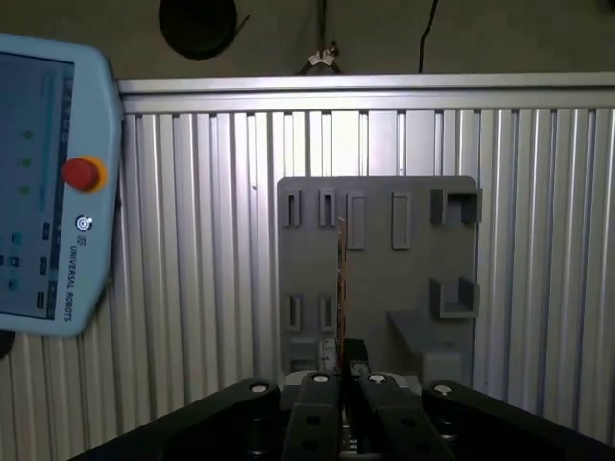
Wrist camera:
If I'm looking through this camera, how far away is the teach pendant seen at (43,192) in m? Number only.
0.378
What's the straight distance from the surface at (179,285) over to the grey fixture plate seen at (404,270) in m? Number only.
0.244
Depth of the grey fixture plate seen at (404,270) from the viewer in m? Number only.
0.402
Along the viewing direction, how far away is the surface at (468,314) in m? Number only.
0.370
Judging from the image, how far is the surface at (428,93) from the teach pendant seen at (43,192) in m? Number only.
0.406
